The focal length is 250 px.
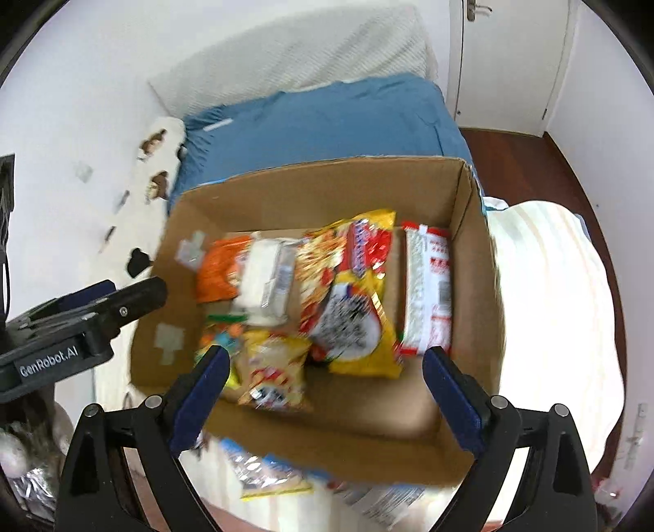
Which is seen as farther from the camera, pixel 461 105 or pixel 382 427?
pixel 461 105

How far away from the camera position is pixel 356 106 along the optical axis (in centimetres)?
86.7

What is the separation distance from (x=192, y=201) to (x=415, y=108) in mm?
921

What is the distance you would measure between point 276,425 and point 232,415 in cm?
4.6

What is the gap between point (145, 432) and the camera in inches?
1.95

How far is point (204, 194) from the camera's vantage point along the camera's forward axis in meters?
0.264

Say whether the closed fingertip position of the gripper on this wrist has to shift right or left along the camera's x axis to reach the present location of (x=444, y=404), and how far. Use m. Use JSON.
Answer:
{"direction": "right", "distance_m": 0.045}

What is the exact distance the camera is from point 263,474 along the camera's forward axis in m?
0.223

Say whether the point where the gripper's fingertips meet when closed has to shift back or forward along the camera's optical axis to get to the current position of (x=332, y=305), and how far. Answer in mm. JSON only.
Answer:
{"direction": "forward", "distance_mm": 108}

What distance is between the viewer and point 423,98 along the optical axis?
805 millimetres

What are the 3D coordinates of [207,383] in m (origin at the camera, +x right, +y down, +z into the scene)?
(-0.048, 0.042, 0.086)

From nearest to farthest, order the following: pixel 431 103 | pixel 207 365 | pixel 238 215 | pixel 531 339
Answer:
pixel 207 365 → pixel 531 339 → pixel 238 215 → pixel 431 103

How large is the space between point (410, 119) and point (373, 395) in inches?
36.64

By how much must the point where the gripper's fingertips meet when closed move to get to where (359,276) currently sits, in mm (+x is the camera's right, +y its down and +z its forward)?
(28, -38, 100)

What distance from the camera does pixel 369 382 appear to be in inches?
9.16

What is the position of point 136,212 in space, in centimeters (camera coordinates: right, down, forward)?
(-80.6, -27.7, 81.4)

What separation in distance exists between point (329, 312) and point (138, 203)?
3.507ft

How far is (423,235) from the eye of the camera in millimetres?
251

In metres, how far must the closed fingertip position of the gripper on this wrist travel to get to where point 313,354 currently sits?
0.120

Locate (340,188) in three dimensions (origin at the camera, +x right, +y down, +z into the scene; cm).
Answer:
(1.2, -8.4, 22.7)

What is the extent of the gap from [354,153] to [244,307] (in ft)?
2.299

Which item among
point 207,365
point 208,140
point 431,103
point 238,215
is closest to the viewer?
point 207,365

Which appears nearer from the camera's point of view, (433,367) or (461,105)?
(433,367)

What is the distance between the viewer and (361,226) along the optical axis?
0.244 m

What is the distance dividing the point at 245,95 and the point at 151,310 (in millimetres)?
1391

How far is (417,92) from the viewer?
82.3cm

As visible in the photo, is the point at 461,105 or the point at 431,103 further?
the point at 461,105
